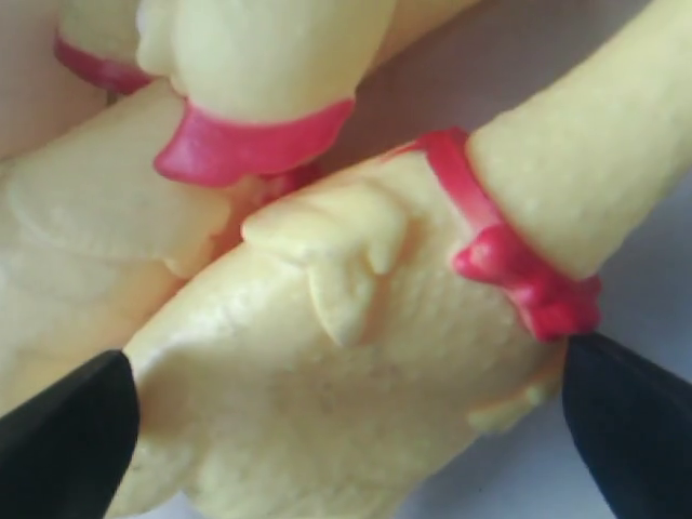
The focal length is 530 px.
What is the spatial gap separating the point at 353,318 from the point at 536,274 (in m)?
0.04

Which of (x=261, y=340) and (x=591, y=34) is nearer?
(x=261, y=340)

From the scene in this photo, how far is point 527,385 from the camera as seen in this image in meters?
0.12

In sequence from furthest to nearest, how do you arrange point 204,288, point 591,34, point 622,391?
point 591,34 → point 204,288 → point 622,391

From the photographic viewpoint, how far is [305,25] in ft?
0.32

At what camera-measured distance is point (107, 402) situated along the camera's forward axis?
0.350 ft

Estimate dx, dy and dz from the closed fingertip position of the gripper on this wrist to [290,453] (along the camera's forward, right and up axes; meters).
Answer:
(0.001, -0.014, -0.015)

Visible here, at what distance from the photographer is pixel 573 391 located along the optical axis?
0.382 feet

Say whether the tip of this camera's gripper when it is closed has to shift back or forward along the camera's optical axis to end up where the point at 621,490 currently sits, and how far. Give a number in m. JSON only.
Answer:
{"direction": "back", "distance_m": 0.020}

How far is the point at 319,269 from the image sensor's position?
10.6 centimetres

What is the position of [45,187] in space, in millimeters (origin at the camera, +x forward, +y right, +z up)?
(121, -67, 11)

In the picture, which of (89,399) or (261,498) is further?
(261,498)

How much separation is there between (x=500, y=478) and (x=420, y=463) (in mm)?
76

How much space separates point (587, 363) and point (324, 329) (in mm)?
54

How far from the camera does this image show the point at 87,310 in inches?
4.96

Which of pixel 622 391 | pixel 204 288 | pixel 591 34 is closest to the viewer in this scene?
pixel 622 391

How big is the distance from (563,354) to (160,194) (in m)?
0.10

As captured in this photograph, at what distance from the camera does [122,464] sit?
11.3cm

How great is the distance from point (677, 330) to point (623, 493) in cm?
7.7

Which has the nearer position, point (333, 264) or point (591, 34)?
point (333, 264)

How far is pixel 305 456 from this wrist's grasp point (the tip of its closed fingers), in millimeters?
19

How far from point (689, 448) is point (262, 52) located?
0.10 meters

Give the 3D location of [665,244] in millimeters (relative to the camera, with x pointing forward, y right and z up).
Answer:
(154, 92, -2)

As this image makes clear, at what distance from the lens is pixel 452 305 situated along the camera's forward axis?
11.1 cm

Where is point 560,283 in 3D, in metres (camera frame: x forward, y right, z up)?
(0.107, 0.043, -0.009)

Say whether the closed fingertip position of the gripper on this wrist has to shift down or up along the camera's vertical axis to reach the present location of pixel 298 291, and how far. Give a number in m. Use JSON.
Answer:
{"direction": "up", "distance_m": 0.023}

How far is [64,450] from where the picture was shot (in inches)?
3.65
